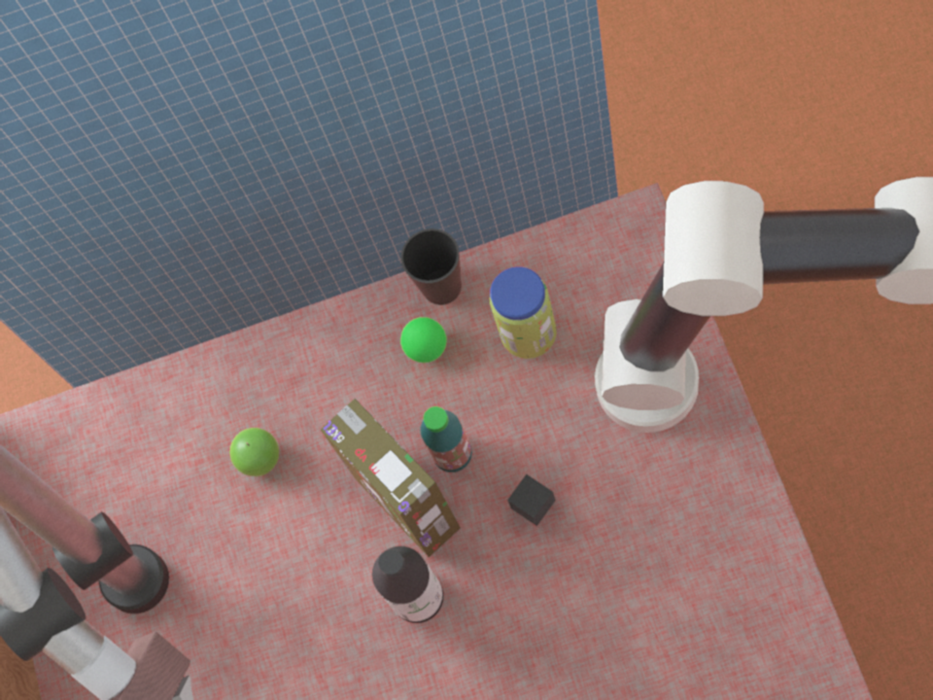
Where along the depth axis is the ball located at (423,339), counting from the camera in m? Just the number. 2.18
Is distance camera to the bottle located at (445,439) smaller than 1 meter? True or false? false
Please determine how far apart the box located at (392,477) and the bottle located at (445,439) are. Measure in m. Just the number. 0.13
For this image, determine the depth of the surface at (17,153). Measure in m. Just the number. 2.22
